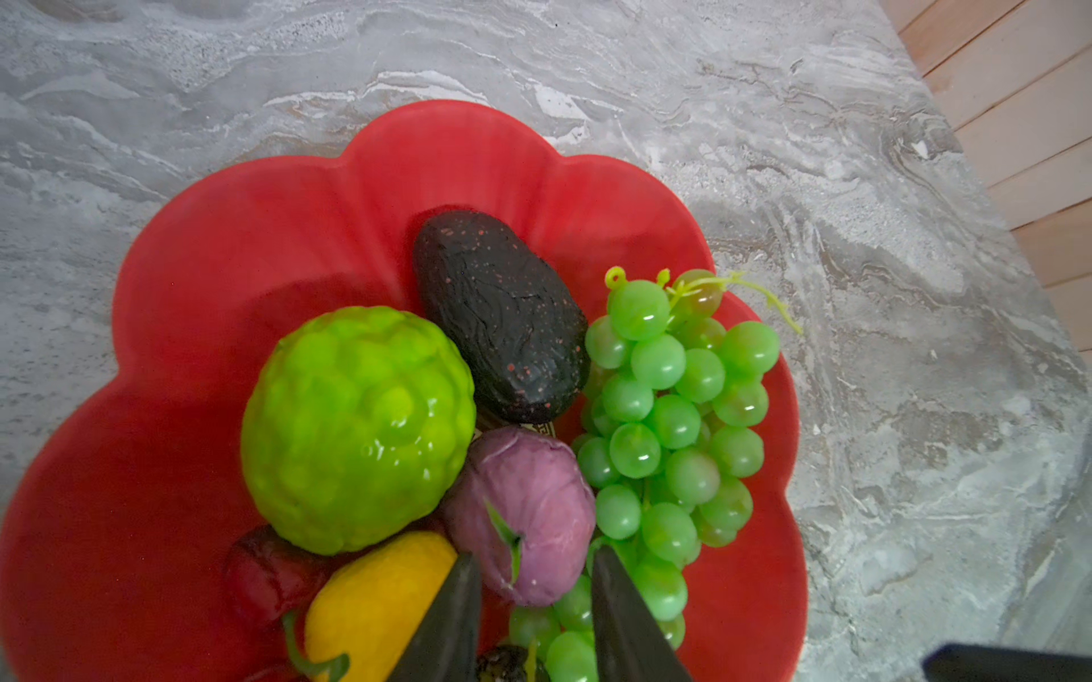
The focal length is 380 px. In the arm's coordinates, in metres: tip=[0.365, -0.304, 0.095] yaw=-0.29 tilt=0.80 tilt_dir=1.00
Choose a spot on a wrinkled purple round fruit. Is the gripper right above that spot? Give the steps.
Wrinkled purple round fruit: at (526, 507)
Where the gripper would land: (509, 555)
Offset right in the image ≈ 0.006 m
Offset up in the image ≈ 0.012 m
Image right, in the arm's axes = (cos(yaw), sin(yaw)) = (cos(-0.29), sin(-0.29)) = (0.958, -0.286)
Image up, in the arm's axes = (-sin(yaw), cos(yaw)) = (0.286, 0.958)
Move = offset right * image right + offset up * image up = 0.006 * (0.958, -0.286) + 0.012 * (0.286, 0.958) = (0.009, 0.010) m
Goal = tip + move = (0.365, -0.304) + (0.009, 0.010) = (0.374, -0.294) m
Length of the move = sqrt(0.009^2 + 0.010^2) = 0.013 m
Lined up (within 0.02 m)? 0.013 < 0.02, so yes
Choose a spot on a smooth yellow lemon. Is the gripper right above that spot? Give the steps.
Smooth yellow lemon: at (379, 595)
Where the gripper would land: (509, 555)
Offset right in the image ≈ -0.037 m
Offset up in the image ≈ -0.010 m
Image right, in the arm's axes = (cos(yaw), sin(yaw)) = (cos(-0.29), sin(-0.29)) = (0.958, -0.286)
Image up, in the arm's axes = (-sin(yaw), cos(yaw)) = (0.286, 0.958)
Move = offset right * image right + offset up * image up = -0.037 * (0.958, -0.286) + (-0.010) * (0.286, 0.958) = (-0.038, 0.001) m
Goal = tip + move = (0.365, -0.304) + (-0.038, 0.001) = (0.327, -0.303) m
Length of the move = sqrt((-0.038)^2 + 0.001^2) = 0.038 m
Lined up (within 0.02 m)? 0.038 >= 0.02, so no
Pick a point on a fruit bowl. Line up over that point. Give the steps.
Fruit bowl: at (236, 206)
Where the gripper would land: (509, 555)
Offset right in the image ≈ -0.091 m
Offset up in the image ≈ 0.101 m
Image right, in the arm's axes = (cos(yaw), sin(yaw)) = (cos(-0.29), sin(-0.29)) = (0.958, -0.286)
Image up, in the arm's axes = (-sin(yaw), cos(yaw)) = (0.286, 0.958)
Move = offset right * image right + offset up * image up = -0.091 * (0.958, -0.286) + 0.101 * (0.286, 0.958) = (-0.058, 0.123) m
Goal = tip + move = (0.365, -0.304) + (-0.058, 0.123) = (0.307, -0.181) m
Length of the move = sqrt((-0.058)^2 + 0.123^2) = 0.136 m
Already lined up (within 0.02 m)? 0.136 >= 0.02, so no
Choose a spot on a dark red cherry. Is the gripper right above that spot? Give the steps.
Dark red cherry: at (266, 573)
Where the gripper would land: (509, 555)
Offset right in the image ≈ -0.069 m
Offset up in the image ≈ -0.004 m
Image right, in the arm's axes = (cos(yaw), sin(yaw)) = (cos(-0.29), sin(-0.29)) = (0.958, -0.286)
Image up, in the arm's axes = (-sin(yaw), cos(yaw)) = (0.286, 0.958)
Move = offset right * image right + offset up * image up = -0.069 * (0.958, -0.286) + (-0.004) * (0.286, 0.958) = (-0.067, 0.016) m
Goal = tip + move = (0.365, -0.304) + (-0.067, 0.016) = (0.298, -0.288) m
Length of the move = sqrt((-0.067)^2 + 0.016^2) = 0.069 m
Lined up (within 0.02 m)? 0.069 >= 0.02, so no
